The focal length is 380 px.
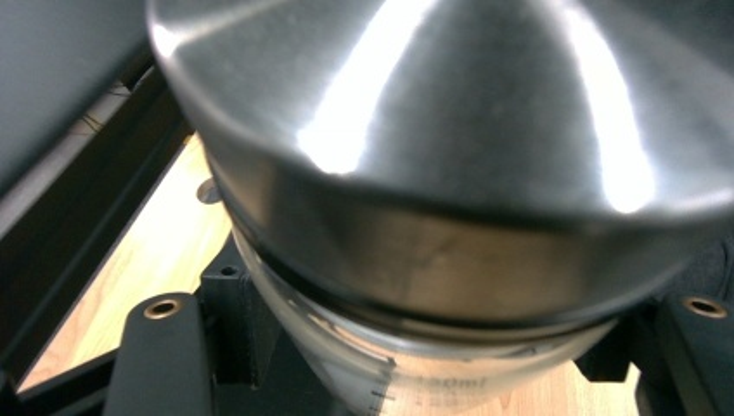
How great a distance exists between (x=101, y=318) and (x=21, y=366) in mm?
78

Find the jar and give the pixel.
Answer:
(433, 174)

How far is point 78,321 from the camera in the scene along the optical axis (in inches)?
16.13

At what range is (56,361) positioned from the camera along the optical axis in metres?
0.384

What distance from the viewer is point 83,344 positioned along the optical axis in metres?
0.393

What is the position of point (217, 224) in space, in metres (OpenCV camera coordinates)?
(-0.192, 0.020, 0.479)

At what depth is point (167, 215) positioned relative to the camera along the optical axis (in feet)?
1.623

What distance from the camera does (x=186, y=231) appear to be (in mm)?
476

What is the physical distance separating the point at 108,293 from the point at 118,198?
0.453ft

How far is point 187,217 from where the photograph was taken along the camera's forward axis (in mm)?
491

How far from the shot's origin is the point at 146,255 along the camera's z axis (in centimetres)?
45.7

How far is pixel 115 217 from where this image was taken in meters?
0.490

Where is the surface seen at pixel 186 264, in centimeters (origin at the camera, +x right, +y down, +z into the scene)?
(-21.6, 6.6, 44.6)
